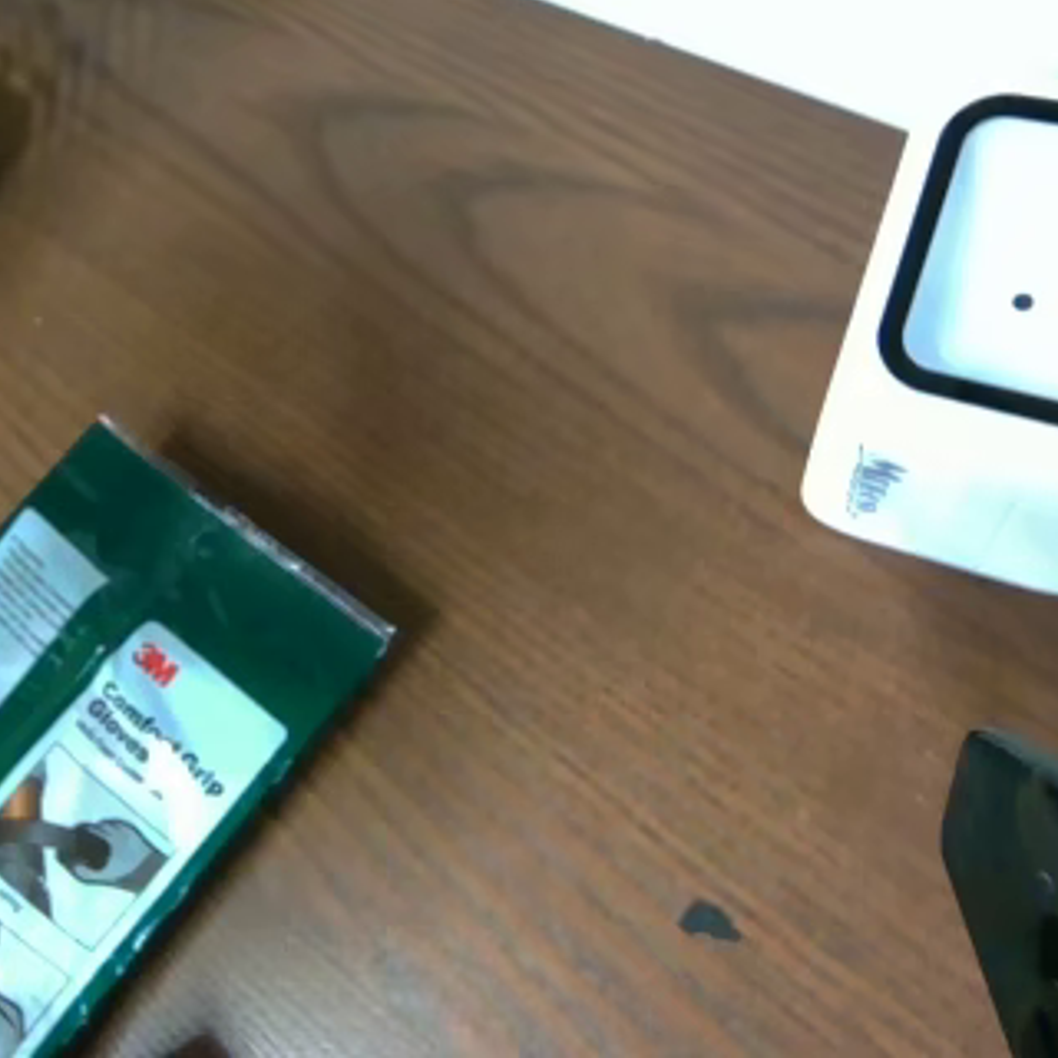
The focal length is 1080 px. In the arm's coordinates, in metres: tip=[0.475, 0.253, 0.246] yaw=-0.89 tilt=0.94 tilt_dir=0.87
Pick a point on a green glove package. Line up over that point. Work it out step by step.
Green glove package: pixel (110, 692)
Where the gripper would land: (592, 972)
Offset right in the picture ~ -0.139 m
Offset up in the picture ~ 0.078 m
Picture right, in the arm's axes = (cos(yaw), sin(yaw)) = (cos(-0.89), sin(-0.89)) = (0.629, -0.777)
Picture up, in the arm's axes = (-sin(yaw), cos(yaw)) = (0.777, 0.629)
Move = offset right * picture right + offset up * picture up = -0.139 * (0.629, -0.777) + 0.078 * (0.777, 0.629) = (-0.027, 0.157) m
Target = tip + move = (0.475, 0.253) + (-0.027, 0.157) = (0.448, 0.410) m
Length of the move = sqrt((-0.027)**2 + 0.157**2) = 0.159 m
Lined up before moving (within 0.02 m)? 0.159 >= 0.02, so no
